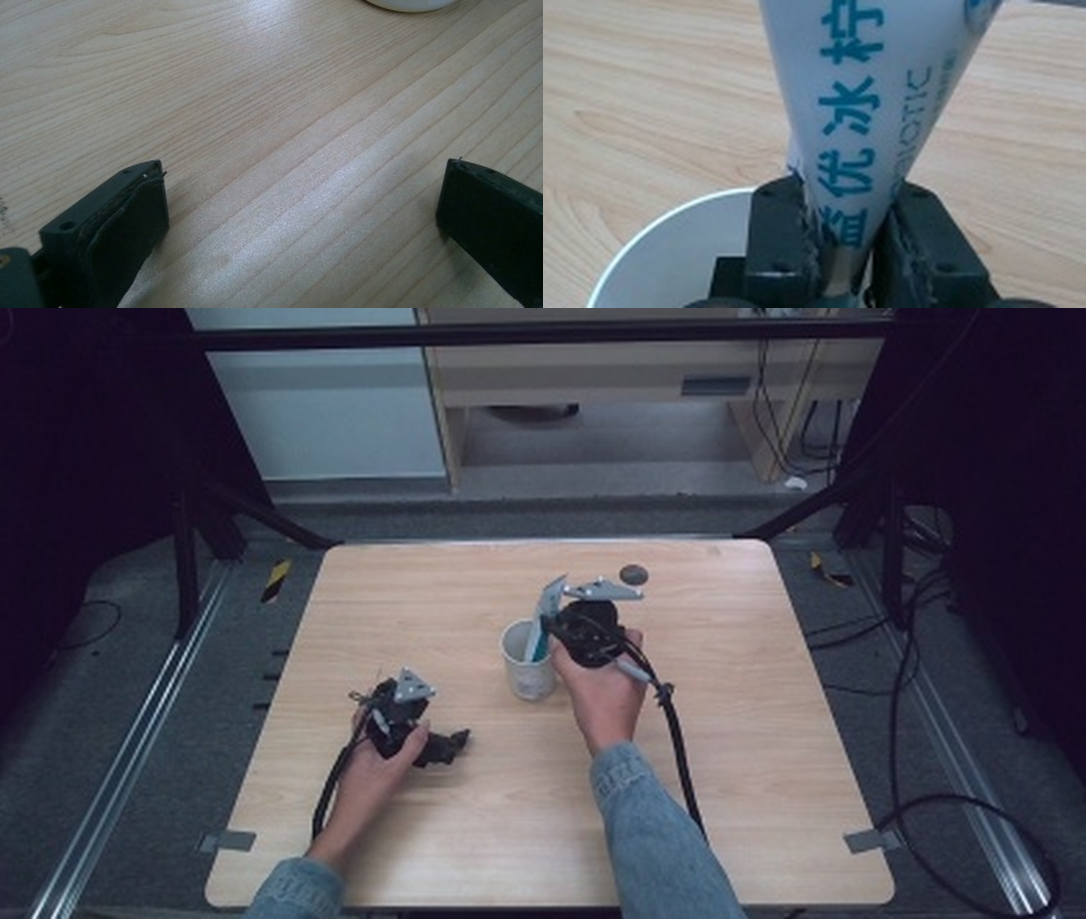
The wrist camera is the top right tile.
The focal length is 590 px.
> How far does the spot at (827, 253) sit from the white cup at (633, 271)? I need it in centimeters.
~8.2 centimeters
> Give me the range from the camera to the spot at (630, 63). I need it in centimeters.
~38.7 centimeters
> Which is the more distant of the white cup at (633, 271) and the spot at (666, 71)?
The spot at (666, 71)
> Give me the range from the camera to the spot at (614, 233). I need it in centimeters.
~28.3 centimeters
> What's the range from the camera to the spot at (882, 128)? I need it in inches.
~2.9 inches
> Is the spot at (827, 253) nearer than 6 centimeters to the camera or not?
No
